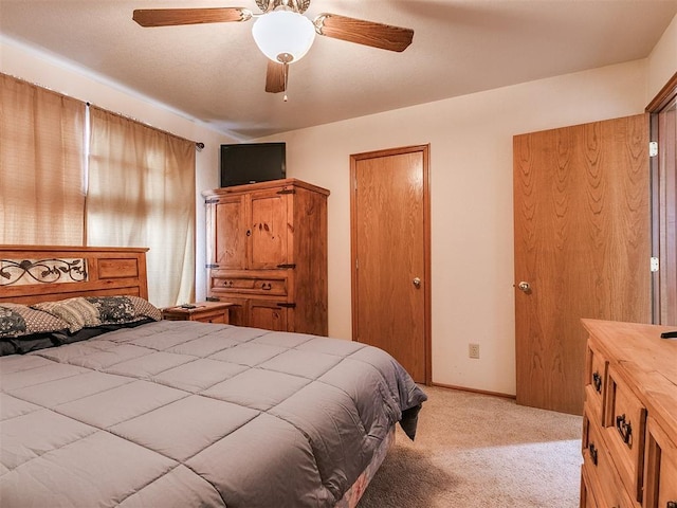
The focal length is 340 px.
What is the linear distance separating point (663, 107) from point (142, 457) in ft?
10.5

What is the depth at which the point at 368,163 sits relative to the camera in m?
3.29

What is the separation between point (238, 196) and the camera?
3320mm

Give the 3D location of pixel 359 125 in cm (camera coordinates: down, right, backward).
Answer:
(-129, 21, -337)

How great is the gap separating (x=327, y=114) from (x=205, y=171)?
4.70 ft

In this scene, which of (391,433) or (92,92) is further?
(92,92)

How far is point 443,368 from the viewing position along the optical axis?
3.00 meters

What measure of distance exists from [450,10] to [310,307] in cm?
249

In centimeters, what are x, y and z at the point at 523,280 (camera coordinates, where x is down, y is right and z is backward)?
(21, 141, -256)

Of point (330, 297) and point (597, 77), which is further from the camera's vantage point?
point (330, 297)

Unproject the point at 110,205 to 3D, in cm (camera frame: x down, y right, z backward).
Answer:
(-39, -183, -270)

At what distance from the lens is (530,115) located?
2.71 meters

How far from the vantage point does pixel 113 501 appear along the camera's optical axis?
2.12 ft

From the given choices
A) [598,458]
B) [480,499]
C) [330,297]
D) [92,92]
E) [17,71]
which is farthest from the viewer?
[330,297]

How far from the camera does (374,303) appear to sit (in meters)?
3.25

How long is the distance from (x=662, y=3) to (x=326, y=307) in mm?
3165

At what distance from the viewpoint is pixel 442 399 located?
8.96 ft

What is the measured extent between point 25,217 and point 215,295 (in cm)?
161

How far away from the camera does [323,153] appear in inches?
140

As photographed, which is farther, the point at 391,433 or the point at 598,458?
the point at 391,433

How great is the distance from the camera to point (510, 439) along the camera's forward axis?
6.93ft

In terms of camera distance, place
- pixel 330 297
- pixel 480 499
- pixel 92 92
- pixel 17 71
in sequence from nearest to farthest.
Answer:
pixel 480 499 → pixel 17 71 → pixel 92 92 → pixel 330 297

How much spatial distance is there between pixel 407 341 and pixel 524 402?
3.30 ft
